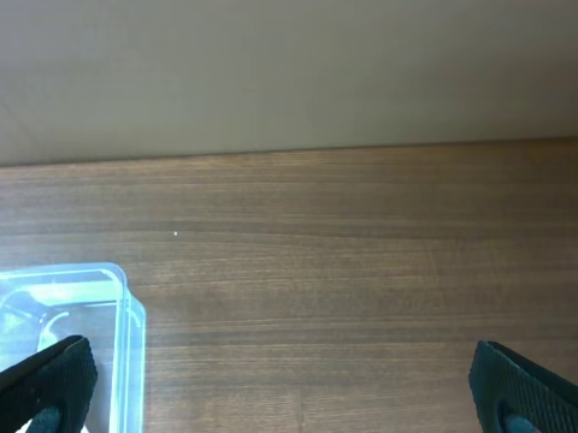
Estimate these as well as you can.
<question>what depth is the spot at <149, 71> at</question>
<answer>Approximately 37 cm.</answer>
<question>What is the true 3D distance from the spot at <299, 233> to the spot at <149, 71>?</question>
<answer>Approximately 24 cm.</answer>
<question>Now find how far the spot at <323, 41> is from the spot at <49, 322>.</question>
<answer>Approximately 40 cm.</answer>
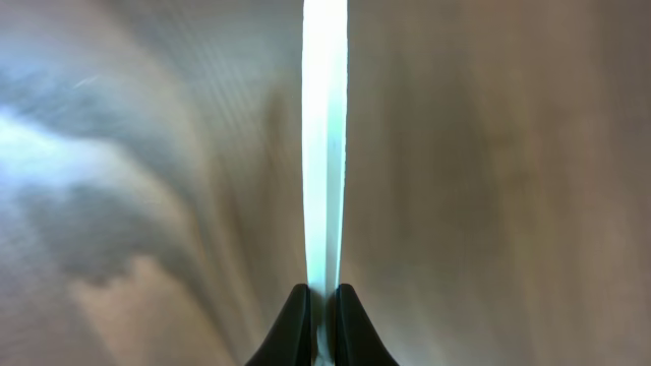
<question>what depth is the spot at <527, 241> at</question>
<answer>Approximately 25 cm.</answer>
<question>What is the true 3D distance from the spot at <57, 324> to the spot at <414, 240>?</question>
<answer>Approximately 22 cm.</answer>
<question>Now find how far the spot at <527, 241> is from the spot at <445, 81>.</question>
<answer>Approximately 14 cm.</answer>
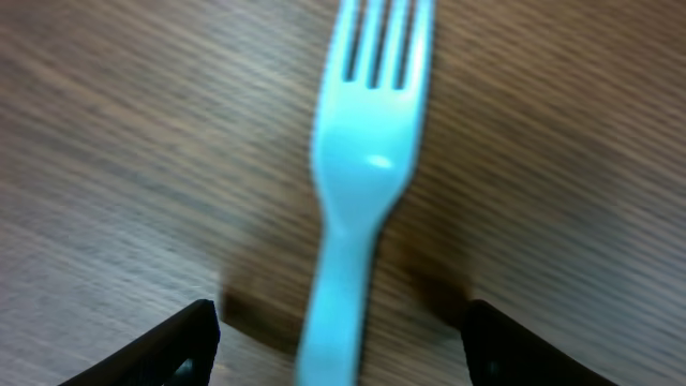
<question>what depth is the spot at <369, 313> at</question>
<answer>Approximately 10 cm.</answer>
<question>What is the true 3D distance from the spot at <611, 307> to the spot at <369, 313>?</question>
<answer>Approximately 7 cm.</answer>
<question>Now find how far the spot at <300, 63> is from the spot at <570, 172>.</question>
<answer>Approximately 8 cm.</answer>
